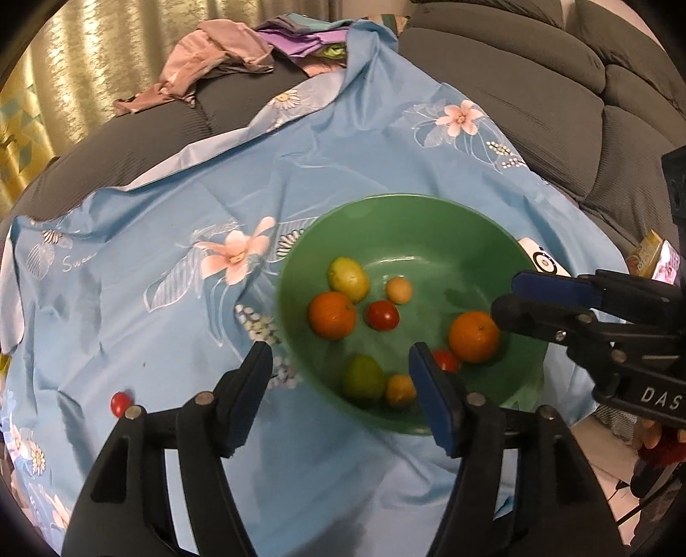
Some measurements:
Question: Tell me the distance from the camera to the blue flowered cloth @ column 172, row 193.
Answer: 41.3 cm

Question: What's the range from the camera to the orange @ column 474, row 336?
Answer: 18.5 cm

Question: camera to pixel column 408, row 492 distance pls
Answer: 13.8 cm

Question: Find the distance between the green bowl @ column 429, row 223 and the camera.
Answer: 24.7 cm

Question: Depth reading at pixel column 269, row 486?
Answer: 15.4 cm

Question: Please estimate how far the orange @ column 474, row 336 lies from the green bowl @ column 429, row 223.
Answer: 11.9 cm

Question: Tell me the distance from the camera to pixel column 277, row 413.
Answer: 18.8 cm

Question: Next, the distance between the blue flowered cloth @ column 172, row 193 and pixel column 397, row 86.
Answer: 58.1 cm

